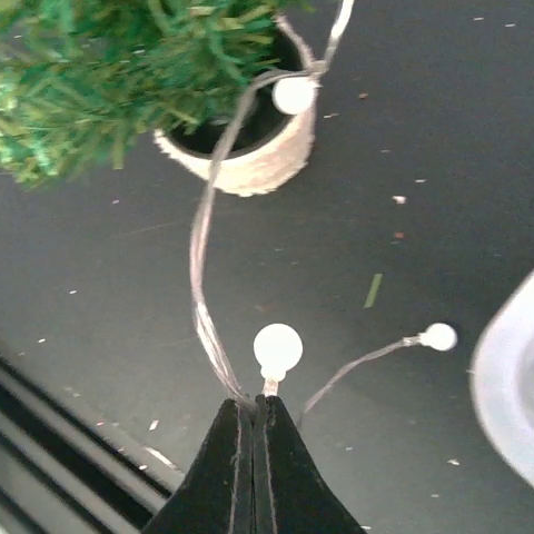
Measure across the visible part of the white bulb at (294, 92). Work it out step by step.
Physical size: about 1.8 cm
Opposite edges: (294, 77), (294, 115)
Apparent size = 115 - 77 = 38 px
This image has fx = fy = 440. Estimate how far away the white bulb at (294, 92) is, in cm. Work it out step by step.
Depth = focal length * physical size / apparent size = 440 * 1.8 / 38 = 20.8 cm
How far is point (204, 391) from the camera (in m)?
0.287
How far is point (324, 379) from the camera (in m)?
0.269
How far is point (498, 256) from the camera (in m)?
0.260
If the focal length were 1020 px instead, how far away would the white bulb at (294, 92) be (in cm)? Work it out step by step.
Depth = focal length * physical size / apparent size = 1020 * 1.8 / 38 = 48.3 cm
